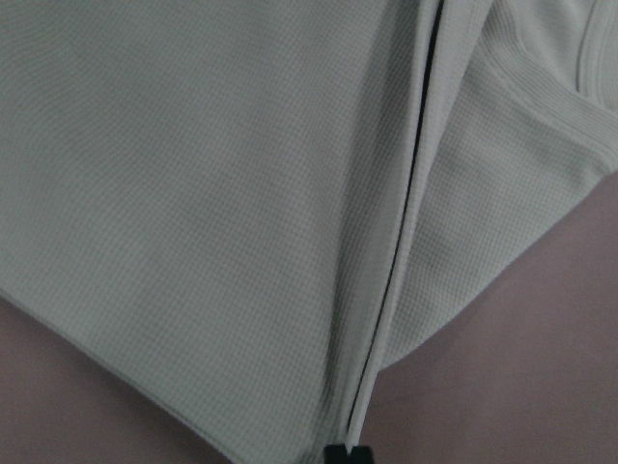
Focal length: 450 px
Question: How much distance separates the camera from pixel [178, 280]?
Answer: 6.9 inches

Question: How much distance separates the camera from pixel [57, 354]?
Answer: 6.8 inches

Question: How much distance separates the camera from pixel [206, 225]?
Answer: 7.1 inches

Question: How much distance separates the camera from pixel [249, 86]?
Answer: 7.4 inches

